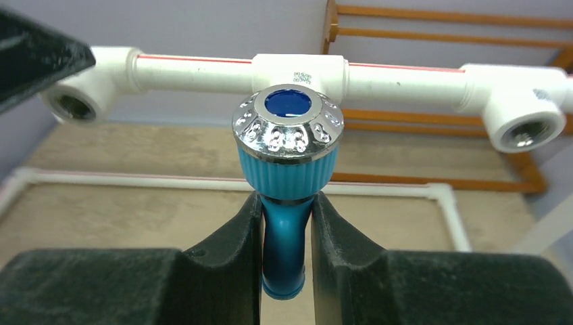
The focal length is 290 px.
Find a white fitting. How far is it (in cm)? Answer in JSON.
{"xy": [88, 91], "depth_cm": 18.5}
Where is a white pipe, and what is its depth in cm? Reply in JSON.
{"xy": [438, 192], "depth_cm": 58.0}
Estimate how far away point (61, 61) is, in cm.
15.6
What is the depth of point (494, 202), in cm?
59.4
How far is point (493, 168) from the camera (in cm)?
65.4
